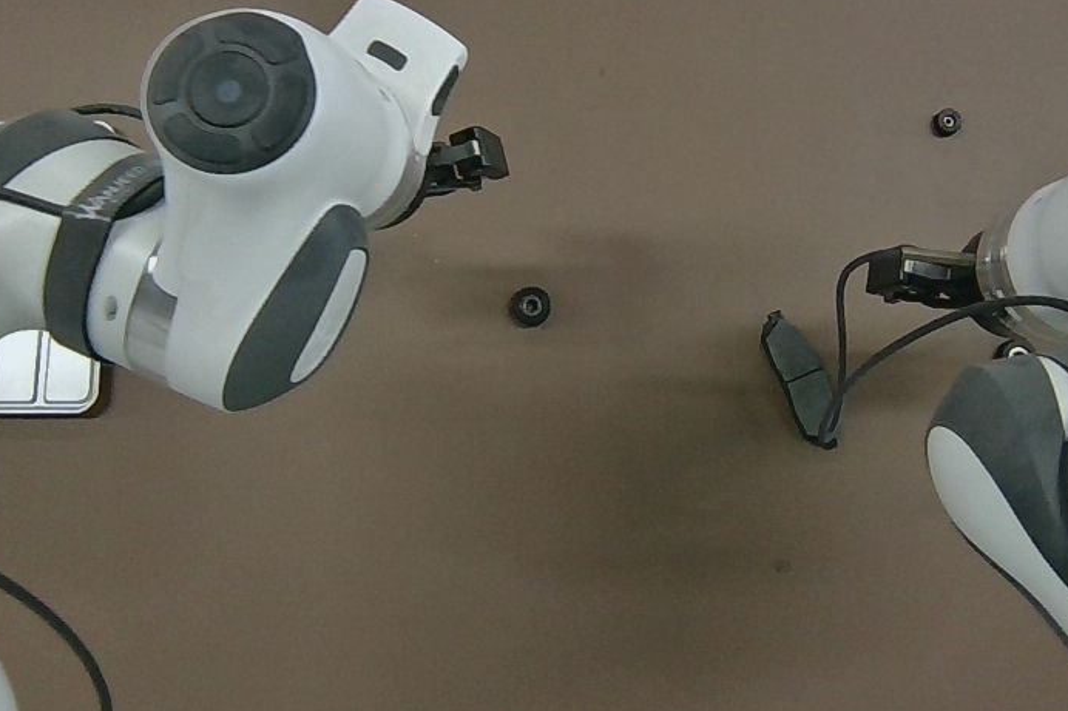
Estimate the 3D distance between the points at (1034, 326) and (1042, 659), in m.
0.387
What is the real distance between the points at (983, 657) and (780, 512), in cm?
19.8
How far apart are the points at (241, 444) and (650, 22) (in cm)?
49.1
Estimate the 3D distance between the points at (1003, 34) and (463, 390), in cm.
54.8
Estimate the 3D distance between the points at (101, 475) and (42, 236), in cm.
45.6
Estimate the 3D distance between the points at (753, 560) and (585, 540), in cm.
13.6
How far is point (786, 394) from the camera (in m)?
0.863
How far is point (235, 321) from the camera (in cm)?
45.6
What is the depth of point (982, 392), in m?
0.496
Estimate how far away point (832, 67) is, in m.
0.902
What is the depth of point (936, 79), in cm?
90.1
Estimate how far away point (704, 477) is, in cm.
85.8
